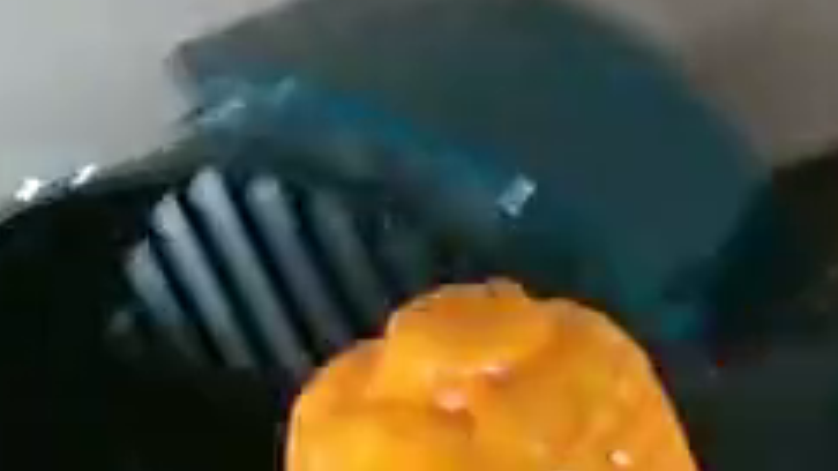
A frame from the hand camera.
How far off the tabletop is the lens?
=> Approximately 12.7 in.
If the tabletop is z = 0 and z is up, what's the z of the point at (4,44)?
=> Approximately 0.0 in.
